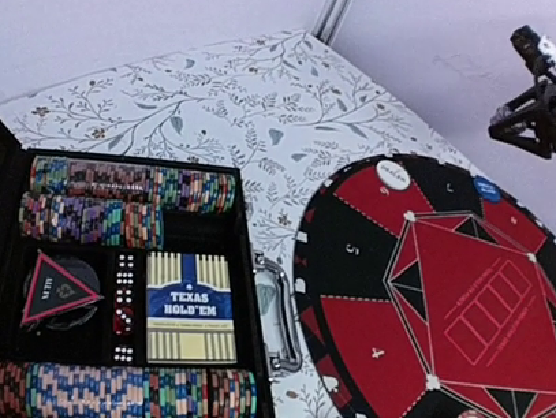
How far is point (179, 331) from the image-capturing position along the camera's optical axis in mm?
323

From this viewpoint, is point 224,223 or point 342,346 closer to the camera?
point 342,346

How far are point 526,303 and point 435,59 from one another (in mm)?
423

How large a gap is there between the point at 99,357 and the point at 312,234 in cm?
24.0

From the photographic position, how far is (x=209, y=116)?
536mm

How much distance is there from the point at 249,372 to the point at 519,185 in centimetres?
59.0

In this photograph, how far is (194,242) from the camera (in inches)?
15.92

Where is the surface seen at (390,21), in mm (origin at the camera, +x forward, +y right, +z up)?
(743, 189, 325)

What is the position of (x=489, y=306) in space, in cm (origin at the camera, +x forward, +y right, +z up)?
(47.8, 23.8, -10.7)

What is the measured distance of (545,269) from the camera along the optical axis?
1.851 ft

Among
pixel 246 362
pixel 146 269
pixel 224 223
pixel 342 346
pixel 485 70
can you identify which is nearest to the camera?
pixel 246 362

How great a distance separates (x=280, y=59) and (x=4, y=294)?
0.525 meters

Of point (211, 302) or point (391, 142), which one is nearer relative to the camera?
point (211, 302)

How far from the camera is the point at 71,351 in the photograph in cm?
30.3

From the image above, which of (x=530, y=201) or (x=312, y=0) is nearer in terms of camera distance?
(x=530, y=201)

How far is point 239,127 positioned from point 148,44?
0.171 metres

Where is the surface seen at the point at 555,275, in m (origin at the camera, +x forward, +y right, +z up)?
(0.562, 0.384, -0.085)

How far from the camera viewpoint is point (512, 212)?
623 millimetres

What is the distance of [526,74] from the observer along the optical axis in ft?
2.033

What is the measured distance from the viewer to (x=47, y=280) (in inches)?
12.33

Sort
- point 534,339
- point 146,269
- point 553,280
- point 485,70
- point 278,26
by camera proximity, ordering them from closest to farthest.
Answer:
point 146,269 → point 534,339 → point 553,280 → point 485,70 → point 278,26

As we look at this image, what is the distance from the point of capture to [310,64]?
2.304ft

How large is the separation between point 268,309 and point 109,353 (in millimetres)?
143
